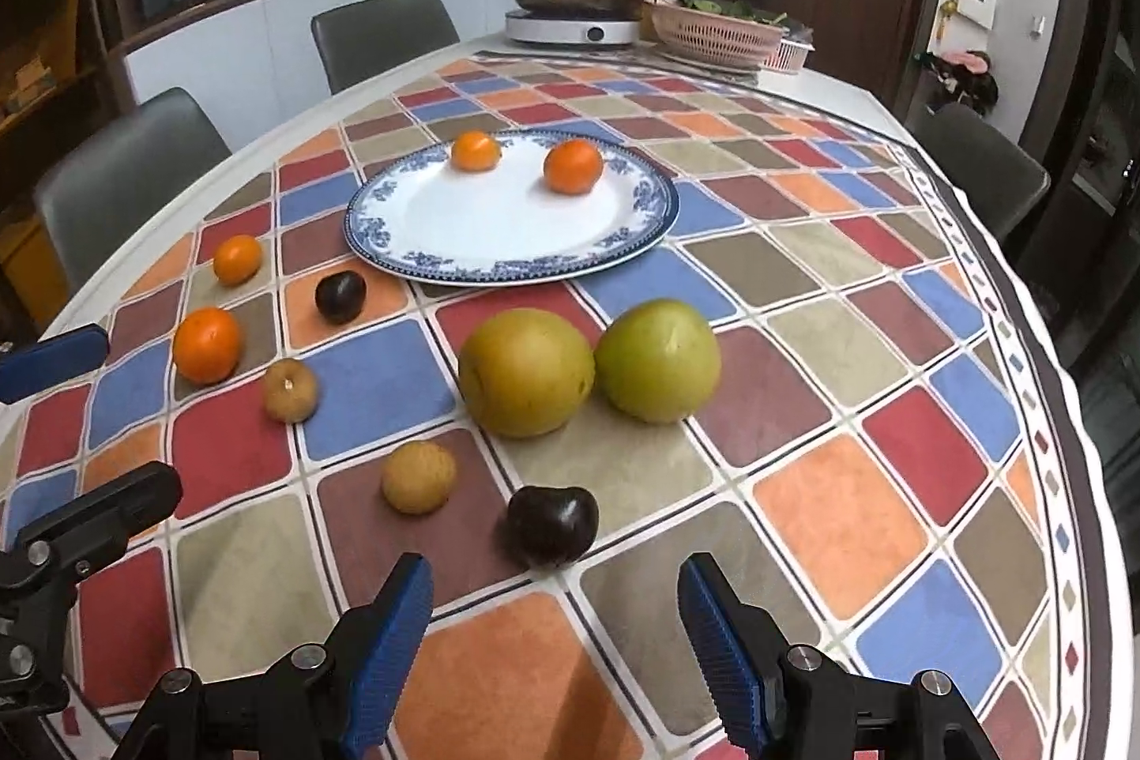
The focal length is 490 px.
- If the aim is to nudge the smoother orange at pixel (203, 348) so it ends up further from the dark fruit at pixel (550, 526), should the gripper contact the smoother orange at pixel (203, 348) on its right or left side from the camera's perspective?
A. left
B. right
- B
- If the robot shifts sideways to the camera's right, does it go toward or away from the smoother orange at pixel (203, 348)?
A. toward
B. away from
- B
